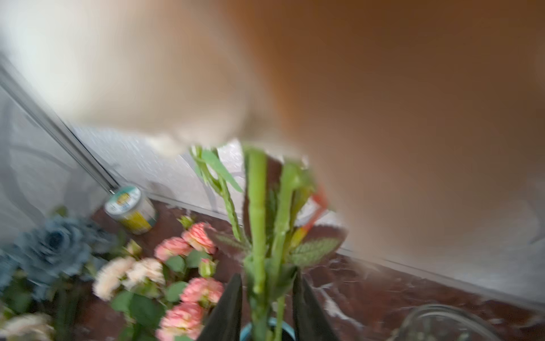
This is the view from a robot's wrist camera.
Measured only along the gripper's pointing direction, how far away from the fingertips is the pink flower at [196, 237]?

246 mm

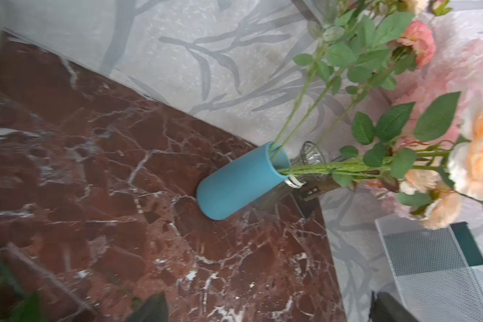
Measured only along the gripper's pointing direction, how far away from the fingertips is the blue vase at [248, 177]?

326 mm

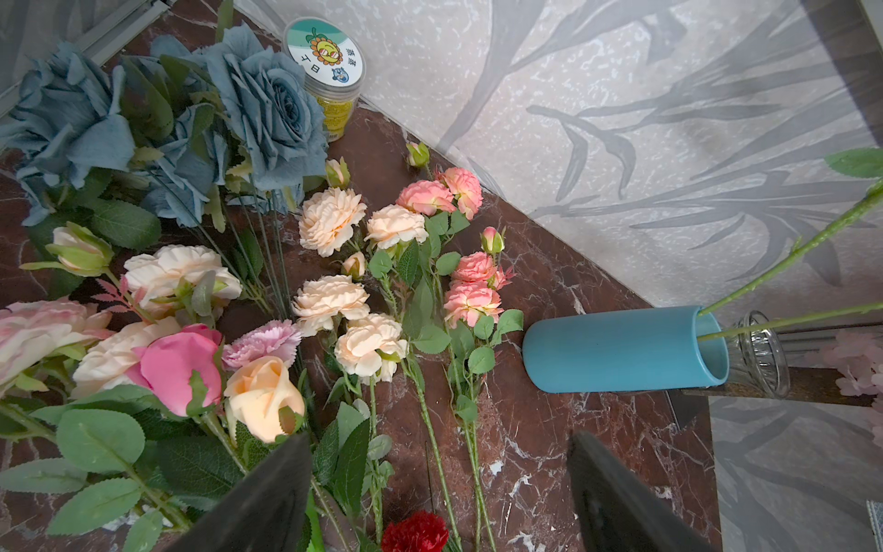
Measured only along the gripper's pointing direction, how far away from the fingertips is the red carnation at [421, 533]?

89 mm

